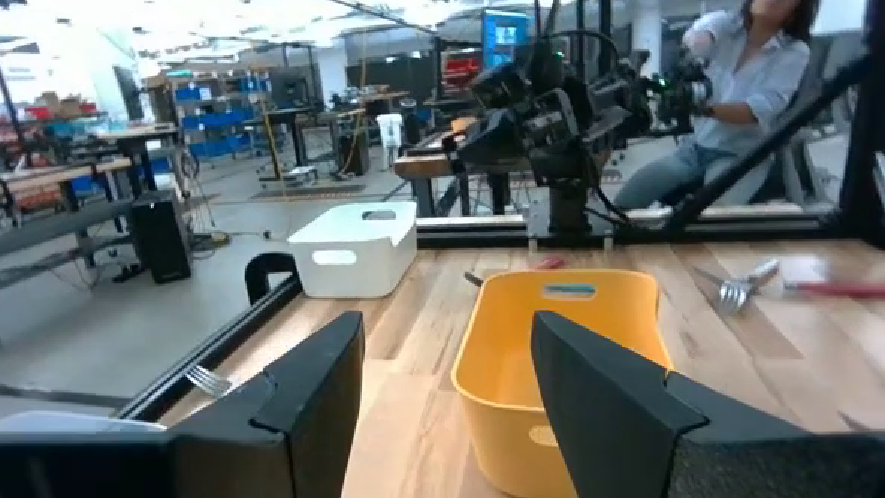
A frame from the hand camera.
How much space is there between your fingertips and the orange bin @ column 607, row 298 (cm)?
36.0 centimetres
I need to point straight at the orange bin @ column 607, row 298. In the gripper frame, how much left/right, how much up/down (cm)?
right 16.4 centimetres; down 13.2 centimetres
